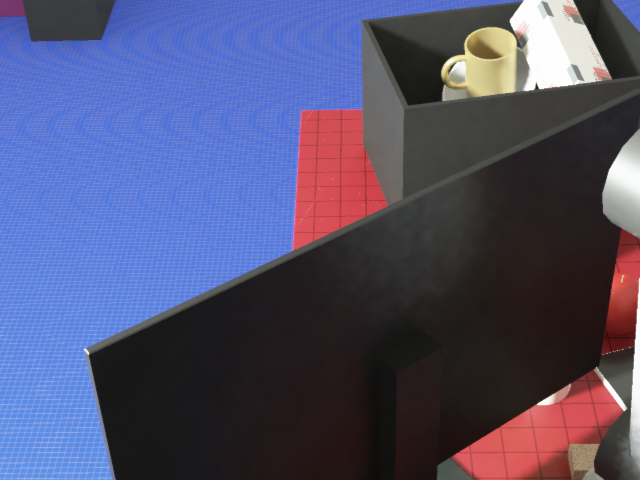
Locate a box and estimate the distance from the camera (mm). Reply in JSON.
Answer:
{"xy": [557, 44], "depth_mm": 1604}

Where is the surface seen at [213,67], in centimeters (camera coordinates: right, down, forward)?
(-36.2, -58.6, 390.7)

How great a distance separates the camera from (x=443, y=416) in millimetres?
1176

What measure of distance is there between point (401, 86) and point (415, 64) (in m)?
0.042

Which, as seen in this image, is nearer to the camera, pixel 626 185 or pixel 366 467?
pixel 626 185

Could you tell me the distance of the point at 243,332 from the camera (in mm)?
928

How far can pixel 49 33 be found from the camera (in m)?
4.073

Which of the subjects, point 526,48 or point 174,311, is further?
point 526,48

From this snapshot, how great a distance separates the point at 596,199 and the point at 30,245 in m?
2.280

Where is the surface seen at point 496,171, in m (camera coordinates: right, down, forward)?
(0.157, -0.061, 1.025)

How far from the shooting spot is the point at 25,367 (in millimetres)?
2779

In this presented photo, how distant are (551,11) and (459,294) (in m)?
0.704

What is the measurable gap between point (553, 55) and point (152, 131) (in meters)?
2.166

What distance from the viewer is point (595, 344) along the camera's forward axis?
129.6 centimetres

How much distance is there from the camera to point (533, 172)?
106.0 centimetres

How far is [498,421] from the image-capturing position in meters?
1.250

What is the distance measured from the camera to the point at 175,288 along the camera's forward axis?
299.4 cm

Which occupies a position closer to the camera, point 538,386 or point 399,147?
point 538,386
